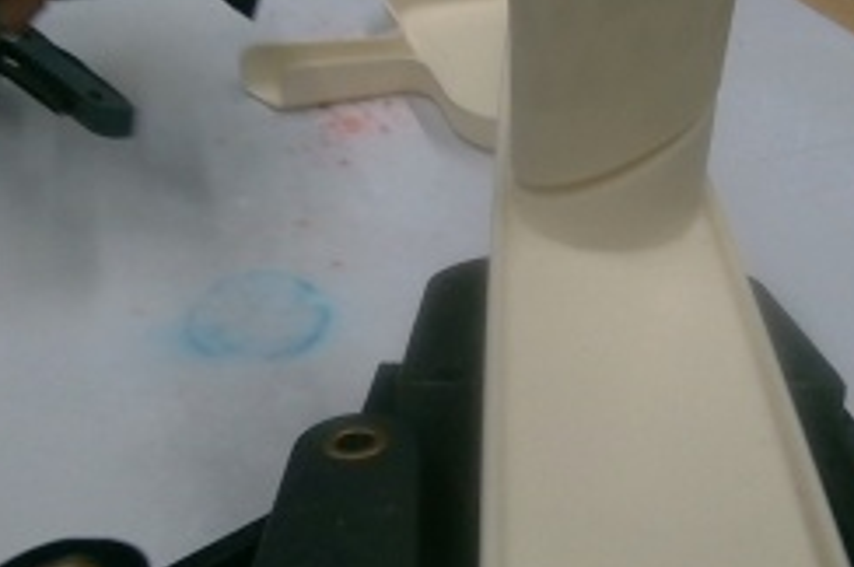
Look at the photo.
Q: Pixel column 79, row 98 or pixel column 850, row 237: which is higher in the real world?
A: pixel column 79, row 98
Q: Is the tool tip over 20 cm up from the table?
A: no
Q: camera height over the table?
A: 19.1 cm
